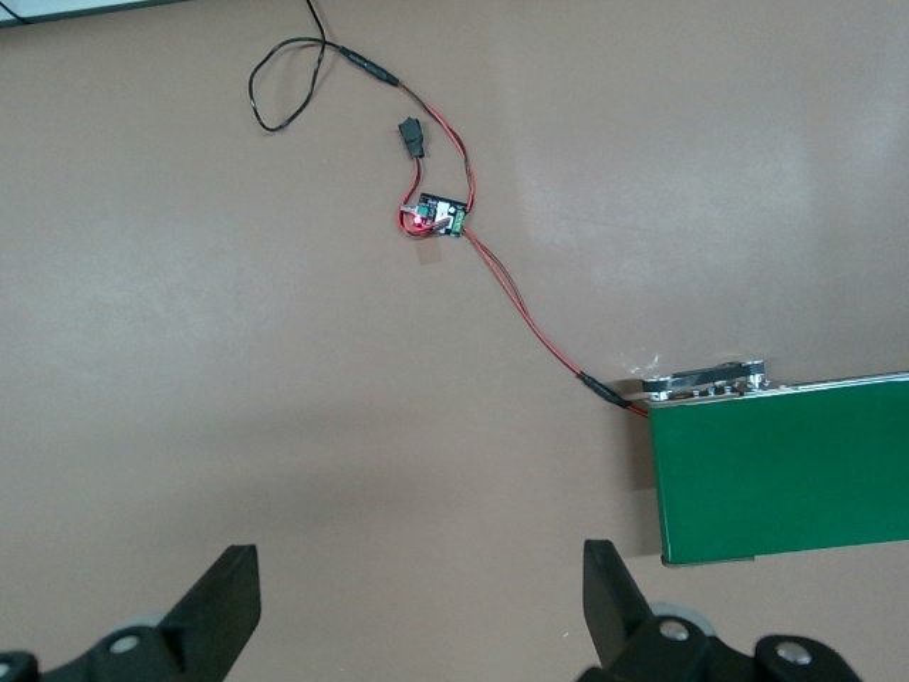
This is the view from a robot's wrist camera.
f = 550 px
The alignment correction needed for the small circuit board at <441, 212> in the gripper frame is 1 cm left and 16 cm up.
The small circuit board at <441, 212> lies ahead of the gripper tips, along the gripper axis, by 41 cm.
